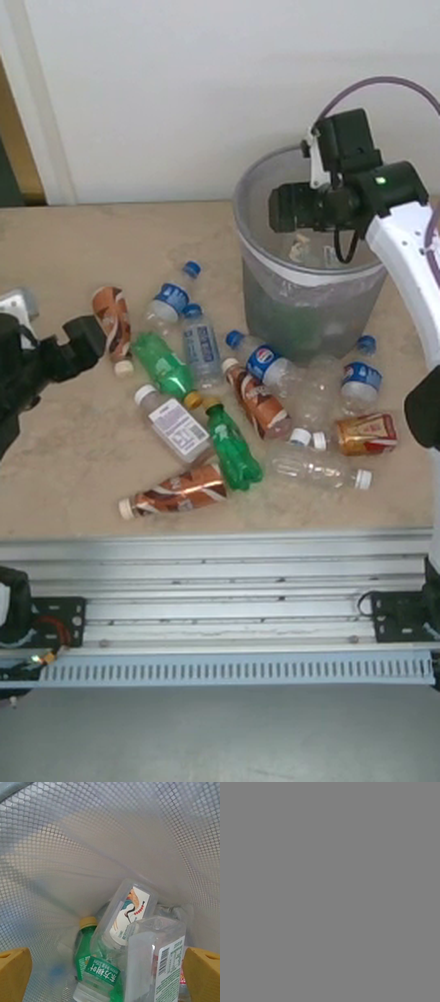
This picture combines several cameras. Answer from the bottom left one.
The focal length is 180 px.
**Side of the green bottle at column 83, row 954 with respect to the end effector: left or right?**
Easy: left.

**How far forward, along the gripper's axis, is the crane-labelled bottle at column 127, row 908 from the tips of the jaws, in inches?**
About 5.1 in, forward only.

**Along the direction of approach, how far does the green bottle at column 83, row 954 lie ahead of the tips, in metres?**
About 0.117 m along the axis.

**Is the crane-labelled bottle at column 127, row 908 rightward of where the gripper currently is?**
yep

